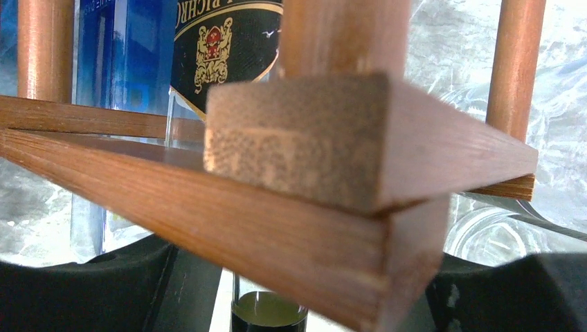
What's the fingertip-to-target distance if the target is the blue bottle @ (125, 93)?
11.4cm

